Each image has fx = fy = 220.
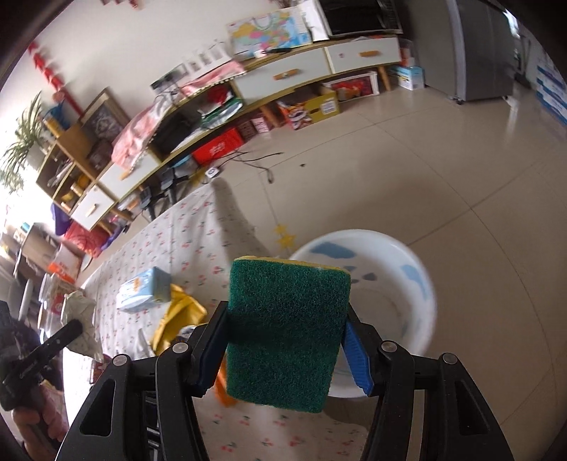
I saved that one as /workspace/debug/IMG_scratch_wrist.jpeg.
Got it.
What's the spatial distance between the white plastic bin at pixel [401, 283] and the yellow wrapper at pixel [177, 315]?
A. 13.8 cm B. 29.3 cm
B. 29.3 cm
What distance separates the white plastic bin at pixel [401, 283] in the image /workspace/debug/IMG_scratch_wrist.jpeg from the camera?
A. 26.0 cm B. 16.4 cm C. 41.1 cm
A. 26.0 cm
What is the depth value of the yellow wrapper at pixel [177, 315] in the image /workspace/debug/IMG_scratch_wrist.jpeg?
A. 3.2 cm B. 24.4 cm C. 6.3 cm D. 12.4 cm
B. 24.4 cm
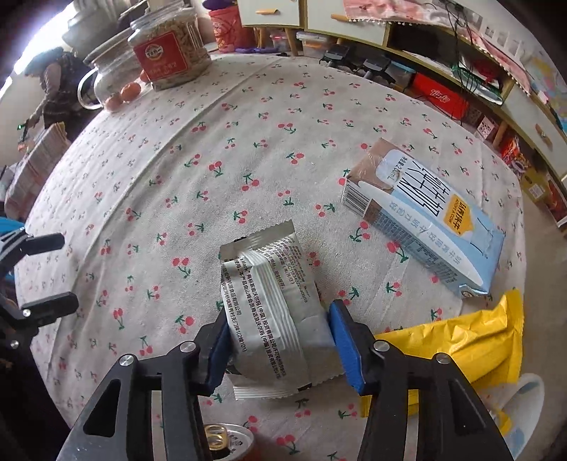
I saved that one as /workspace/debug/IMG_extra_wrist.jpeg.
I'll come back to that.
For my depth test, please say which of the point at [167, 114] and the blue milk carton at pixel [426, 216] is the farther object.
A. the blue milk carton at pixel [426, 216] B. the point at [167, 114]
B. the point at [167, 114]
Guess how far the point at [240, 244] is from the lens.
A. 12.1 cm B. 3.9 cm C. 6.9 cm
A. 12.1 cm
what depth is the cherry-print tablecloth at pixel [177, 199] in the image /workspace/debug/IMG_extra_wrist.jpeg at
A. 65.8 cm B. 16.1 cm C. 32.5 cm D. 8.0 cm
B. 16.1 cm
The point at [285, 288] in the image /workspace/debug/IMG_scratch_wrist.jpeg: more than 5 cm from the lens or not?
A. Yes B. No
A. Yes
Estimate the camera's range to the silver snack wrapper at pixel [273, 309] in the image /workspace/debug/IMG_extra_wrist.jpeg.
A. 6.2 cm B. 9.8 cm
B. 9.8 cm
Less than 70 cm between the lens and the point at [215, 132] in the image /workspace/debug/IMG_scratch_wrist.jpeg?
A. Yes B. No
B. No
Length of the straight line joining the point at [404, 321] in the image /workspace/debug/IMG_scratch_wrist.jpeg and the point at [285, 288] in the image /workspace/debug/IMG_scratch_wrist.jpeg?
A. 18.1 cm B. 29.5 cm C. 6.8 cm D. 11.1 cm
B. 29.5 cm
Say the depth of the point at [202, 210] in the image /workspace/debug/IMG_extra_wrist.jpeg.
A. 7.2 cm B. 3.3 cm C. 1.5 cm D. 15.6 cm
D. 15.6 cm
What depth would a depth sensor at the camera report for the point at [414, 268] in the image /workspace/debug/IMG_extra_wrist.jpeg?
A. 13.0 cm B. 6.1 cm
A. 13.0 cm
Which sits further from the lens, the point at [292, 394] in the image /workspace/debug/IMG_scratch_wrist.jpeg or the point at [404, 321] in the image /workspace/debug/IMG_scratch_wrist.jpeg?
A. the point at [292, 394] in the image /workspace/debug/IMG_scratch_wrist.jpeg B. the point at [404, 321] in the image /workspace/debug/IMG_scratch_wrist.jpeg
B. the point at [404, 321] in the image /workspace/debug/IMG_scratch_wrist.jpeg
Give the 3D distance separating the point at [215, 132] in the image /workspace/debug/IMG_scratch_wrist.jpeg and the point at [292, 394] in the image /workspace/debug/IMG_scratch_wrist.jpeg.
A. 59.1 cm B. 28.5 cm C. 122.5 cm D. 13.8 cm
C. 122.5 cm
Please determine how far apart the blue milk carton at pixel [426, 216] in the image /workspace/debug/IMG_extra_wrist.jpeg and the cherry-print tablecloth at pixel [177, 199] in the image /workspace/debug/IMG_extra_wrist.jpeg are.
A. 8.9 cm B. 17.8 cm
B. 17.8 cm
